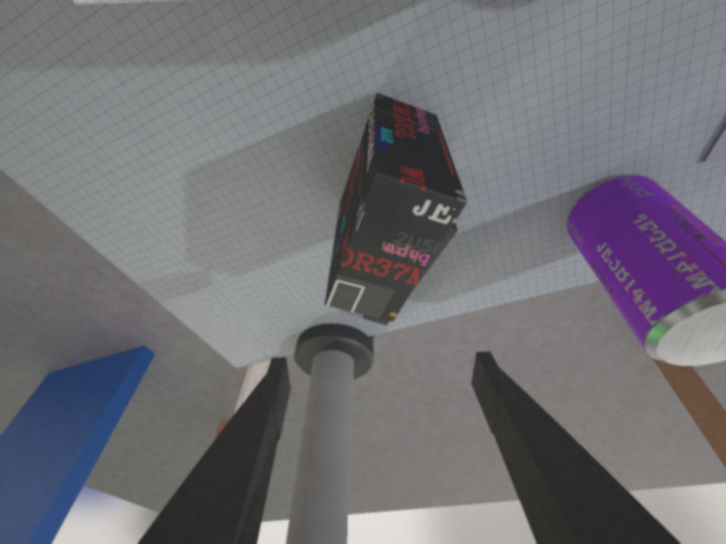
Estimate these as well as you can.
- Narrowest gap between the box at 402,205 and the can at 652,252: 0.128 meters
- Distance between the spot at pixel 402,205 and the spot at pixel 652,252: 0.160 meters
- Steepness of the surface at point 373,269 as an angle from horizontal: 0°
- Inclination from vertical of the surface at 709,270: 0°
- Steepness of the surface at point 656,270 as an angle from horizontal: 90°
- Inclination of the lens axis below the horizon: 47°
